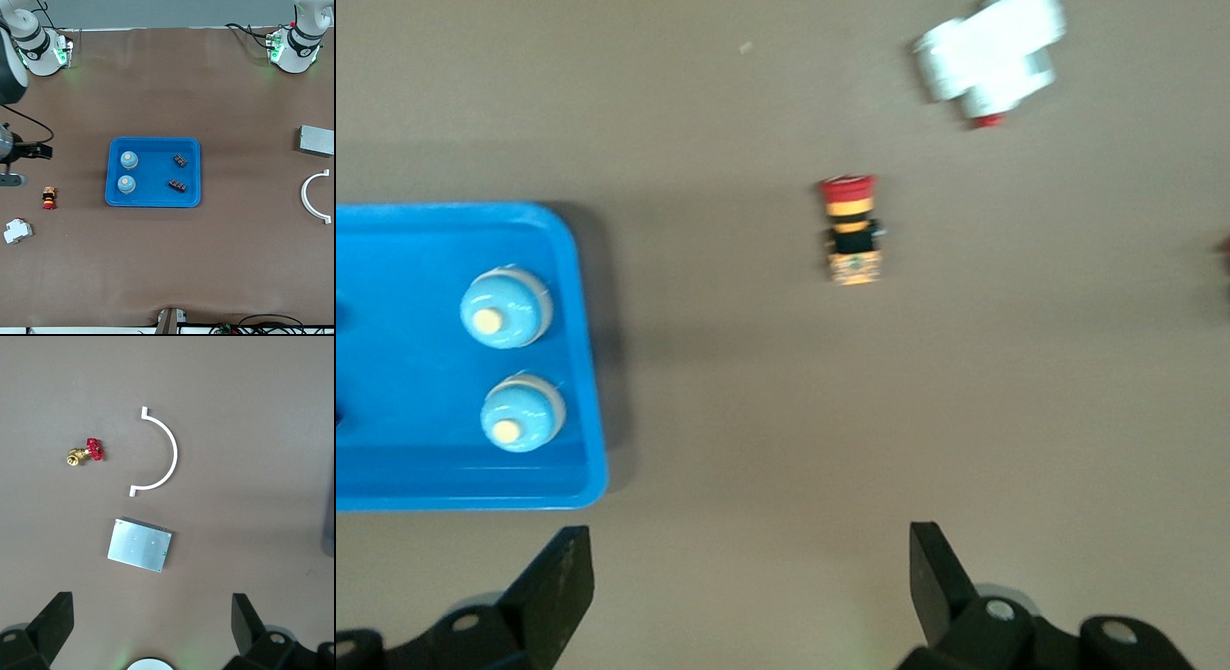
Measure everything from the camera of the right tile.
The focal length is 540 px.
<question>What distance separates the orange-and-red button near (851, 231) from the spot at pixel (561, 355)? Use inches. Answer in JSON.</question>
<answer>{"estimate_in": 10.3}</answer>
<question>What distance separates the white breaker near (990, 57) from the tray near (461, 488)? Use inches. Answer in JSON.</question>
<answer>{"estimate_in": 21.5}</answer>
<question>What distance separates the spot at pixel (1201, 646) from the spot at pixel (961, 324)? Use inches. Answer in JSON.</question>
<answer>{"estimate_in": 18.0}</answer>
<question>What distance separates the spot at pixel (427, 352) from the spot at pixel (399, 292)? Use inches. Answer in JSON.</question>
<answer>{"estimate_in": 2.1}</answer>
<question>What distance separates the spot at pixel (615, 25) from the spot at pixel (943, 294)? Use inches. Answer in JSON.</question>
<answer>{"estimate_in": 12.4}</answer>
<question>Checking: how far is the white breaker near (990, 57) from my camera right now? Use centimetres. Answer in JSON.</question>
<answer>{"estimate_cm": 35.0}</answer>
